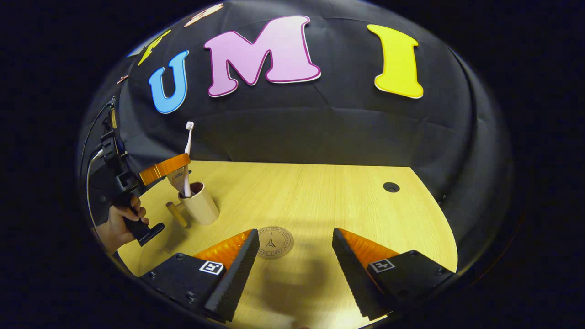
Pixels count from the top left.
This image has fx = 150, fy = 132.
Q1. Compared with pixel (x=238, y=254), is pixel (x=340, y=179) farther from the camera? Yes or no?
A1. Yes

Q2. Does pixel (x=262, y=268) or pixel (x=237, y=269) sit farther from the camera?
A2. My answer is pixel (x=262, y=268).

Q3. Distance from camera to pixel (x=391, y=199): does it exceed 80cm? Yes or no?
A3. No

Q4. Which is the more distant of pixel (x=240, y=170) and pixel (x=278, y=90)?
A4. Farther: pixel (x=240, y=170)

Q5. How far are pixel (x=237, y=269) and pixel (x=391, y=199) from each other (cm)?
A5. Close to 39.5cm.

